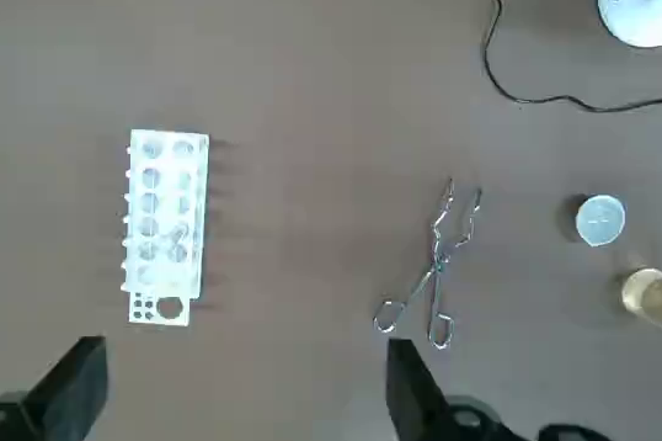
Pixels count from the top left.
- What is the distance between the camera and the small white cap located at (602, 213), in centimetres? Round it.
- around 63 centimetres
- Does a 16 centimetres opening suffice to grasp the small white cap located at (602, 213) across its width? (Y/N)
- Y
